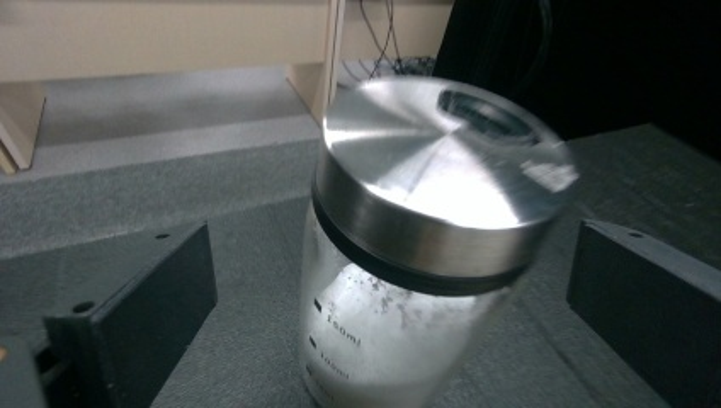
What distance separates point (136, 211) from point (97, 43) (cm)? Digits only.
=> 55
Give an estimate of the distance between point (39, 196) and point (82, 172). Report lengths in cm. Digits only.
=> 16
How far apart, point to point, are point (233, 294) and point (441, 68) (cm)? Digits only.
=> 122
